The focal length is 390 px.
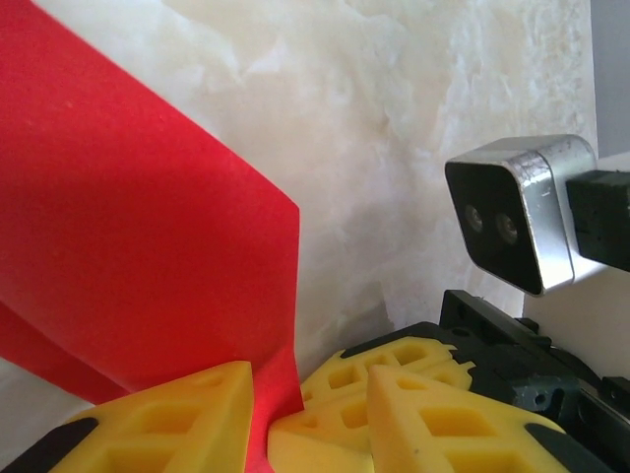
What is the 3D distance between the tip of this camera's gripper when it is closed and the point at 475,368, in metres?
0.045

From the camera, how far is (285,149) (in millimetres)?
135

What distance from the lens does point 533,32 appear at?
0.955ft

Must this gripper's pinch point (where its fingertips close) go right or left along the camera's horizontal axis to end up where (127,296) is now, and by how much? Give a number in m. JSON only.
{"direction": "left", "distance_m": 0.038}

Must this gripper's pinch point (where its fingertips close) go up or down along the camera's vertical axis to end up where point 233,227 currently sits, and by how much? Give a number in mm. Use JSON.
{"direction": "up", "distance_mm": 37}

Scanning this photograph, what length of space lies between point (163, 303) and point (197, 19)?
3.32 inches

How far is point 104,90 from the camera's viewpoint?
2.87 inches

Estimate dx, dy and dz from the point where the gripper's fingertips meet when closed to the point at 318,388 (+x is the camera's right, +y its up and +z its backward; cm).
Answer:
(0.2, -1.1, -2.4)

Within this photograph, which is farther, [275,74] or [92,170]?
[275,74]

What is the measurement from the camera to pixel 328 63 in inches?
5.85

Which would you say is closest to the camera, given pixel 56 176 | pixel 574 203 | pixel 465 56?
pixel 56 176

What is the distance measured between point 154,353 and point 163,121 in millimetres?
49

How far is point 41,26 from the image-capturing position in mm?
67

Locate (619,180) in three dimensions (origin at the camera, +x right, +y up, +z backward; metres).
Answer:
(0.066, 0.013, -0.081)

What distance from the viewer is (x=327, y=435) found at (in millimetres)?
94

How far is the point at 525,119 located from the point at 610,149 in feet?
0.800

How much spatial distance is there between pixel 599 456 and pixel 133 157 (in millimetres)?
129

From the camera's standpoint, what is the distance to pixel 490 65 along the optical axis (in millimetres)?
243

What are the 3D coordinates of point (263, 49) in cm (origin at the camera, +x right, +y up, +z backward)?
(-1.5, 6.3, -12.8)

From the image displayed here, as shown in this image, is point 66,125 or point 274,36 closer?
point 66,125

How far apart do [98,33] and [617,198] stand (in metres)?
0.126

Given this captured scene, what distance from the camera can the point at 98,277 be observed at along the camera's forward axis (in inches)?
2.97

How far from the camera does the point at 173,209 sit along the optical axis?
82 millimetres

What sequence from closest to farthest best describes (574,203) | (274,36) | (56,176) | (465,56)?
(56,176) → (574,203) → (274,36) → (465,56)

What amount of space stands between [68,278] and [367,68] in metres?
0.140

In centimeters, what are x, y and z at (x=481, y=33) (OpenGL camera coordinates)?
(10.6, 12.6, -23.4)

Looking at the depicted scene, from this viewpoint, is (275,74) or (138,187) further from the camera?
(275,74)
